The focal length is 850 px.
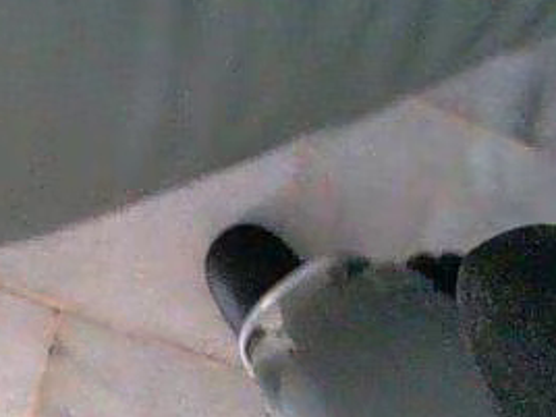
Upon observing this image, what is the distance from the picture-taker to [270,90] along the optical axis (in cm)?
20.2

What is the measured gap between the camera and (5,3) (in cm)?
15.8

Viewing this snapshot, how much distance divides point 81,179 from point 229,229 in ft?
1.462

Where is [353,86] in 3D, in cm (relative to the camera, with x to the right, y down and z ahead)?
(1.8, -3.0, 21.5)

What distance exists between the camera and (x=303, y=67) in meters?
0.200

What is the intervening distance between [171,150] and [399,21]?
60 mm

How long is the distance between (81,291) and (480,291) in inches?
22.10

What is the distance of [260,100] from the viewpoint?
20.4cm

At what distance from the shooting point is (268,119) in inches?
8.31

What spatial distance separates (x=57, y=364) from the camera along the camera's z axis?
0.629m

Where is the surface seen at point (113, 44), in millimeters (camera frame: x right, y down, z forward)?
(-34, -34, 173)

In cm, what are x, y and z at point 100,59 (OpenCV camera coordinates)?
(-3.7, -3.1, 17.4)

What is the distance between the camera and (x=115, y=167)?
201 mm

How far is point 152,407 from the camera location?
2.094ft

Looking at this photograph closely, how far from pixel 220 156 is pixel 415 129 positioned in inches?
18.17

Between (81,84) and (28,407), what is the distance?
505 millimetres

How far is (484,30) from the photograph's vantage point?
0.219 m
